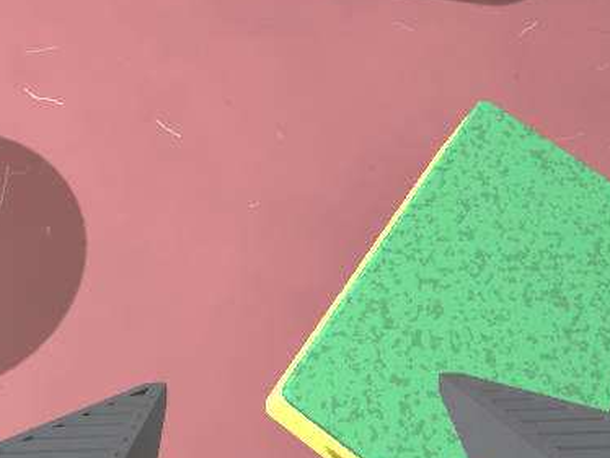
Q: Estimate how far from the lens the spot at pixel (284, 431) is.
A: From the lens, the spot at pixel (284, 431) is about 20 cm away.
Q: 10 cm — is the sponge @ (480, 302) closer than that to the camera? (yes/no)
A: no
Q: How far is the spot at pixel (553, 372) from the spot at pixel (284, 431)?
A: Between the spot at pixel (553, 372) and the spot at pixel (284, 431), the distance is 7 cm.
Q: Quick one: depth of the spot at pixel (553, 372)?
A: In this image, the depth of the spot at pixel (553, 372) is roughly 18 cm.
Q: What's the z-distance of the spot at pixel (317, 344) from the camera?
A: The camera sees the spot at pixel (317, 344) at a depth of 17 cm.
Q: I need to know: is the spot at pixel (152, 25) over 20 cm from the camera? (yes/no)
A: yes
